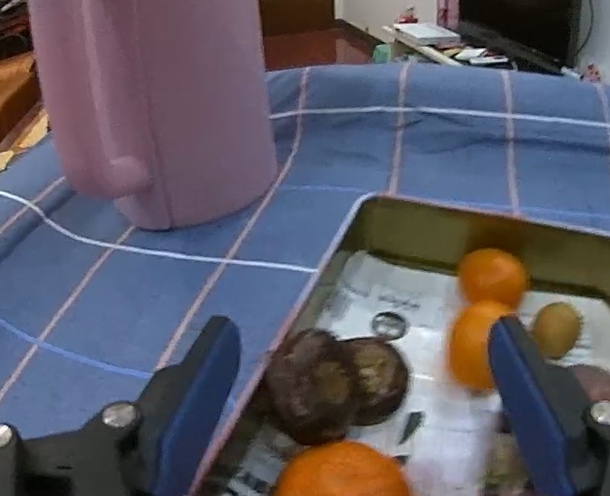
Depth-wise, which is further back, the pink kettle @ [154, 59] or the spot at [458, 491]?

The pink kettle @ [154, 59]

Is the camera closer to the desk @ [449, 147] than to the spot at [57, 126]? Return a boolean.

False

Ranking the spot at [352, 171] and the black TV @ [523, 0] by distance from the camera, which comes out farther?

The black TV @ [523, 0]

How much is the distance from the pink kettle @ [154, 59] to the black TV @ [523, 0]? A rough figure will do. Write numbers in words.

One hundred seventy-two centimetres

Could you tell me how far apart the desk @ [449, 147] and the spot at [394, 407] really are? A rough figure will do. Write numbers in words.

Twenty-three centimetres

